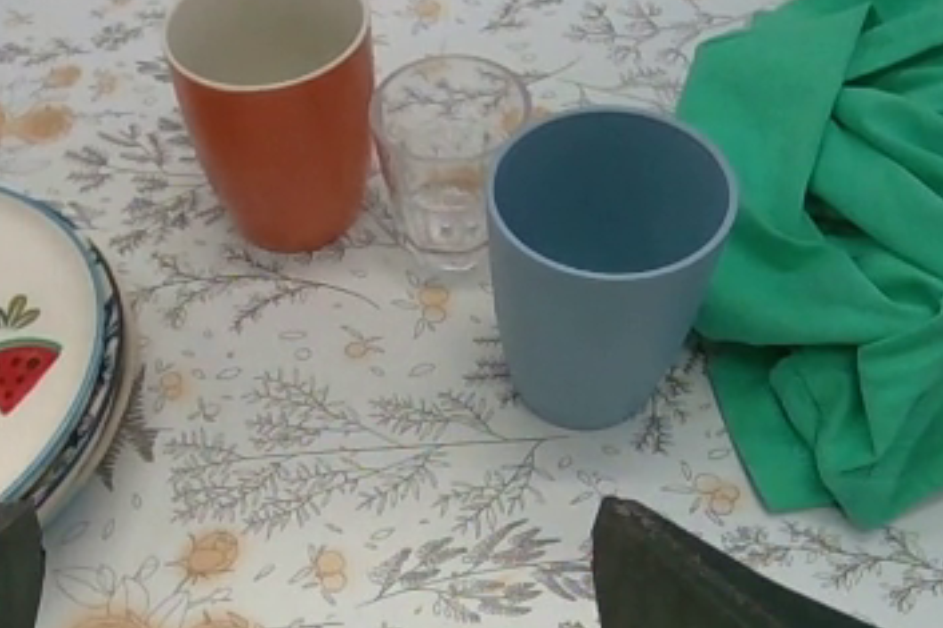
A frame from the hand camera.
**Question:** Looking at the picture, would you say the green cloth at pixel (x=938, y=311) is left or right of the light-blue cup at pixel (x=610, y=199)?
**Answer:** right

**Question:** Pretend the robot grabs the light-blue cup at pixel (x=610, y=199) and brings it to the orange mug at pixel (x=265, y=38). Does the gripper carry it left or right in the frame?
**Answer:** left

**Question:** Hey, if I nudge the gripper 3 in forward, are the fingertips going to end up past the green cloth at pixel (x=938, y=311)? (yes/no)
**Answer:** no

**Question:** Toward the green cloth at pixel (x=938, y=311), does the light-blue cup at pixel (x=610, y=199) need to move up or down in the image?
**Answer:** down

